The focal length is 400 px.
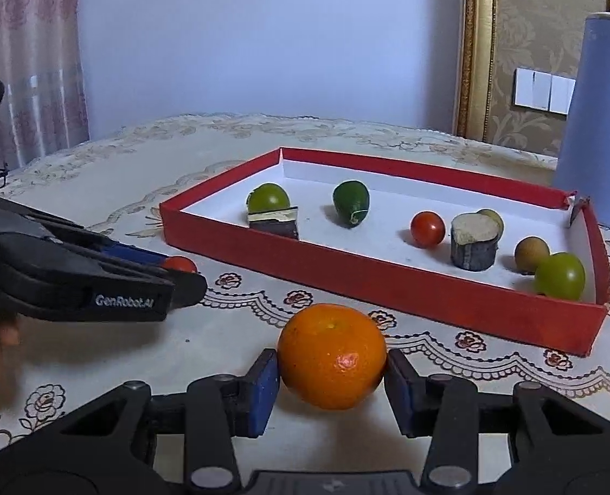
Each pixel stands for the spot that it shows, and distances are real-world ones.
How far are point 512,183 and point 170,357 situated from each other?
31.9cm

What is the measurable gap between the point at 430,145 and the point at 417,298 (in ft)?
1.412

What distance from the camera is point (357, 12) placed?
904 mm

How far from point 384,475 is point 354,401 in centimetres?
7.2

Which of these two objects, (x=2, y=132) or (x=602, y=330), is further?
(x=2, y=132)

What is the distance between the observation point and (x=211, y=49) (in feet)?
3.440

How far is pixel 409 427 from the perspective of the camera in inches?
3.70

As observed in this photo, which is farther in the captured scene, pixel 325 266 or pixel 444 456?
pixel 325 266

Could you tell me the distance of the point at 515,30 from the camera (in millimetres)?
731

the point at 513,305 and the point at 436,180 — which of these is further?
the point at 436,180

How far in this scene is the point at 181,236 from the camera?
301 millimetres

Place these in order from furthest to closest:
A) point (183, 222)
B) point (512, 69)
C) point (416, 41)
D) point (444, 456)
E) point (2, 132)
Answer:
point (2, 132) > point (416, 41) > point (512, 69) > point (183, 222) > point (444, 456)

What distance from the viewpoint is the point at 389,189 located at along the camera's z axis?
396 mm

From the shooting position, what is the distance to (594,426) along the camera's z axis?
0.193 feet

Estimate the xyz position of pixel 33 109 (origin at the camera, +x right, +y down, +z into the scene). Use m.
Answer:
(-0.916, -0.467, 1.081)

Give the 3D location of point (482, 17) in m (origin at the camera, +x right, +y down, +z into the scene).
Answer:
(0.382, -0.517, 0.732)

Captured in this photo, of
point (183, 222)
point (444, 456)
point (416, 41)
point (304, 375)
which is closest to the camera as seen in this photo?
point (444, 456)

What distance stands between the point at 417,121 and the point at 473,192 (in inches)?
27.54

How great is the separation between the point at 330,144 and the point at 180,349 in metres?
0.443

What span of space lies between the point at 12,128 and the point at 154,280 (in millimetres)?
1299

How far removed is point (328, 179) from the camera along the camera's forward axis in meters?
0.425

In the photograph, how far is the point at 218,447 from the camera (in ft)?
0.214

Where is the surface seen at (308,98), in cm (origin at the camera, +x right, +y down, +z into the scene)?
(0.6, -40.2, 104.0)
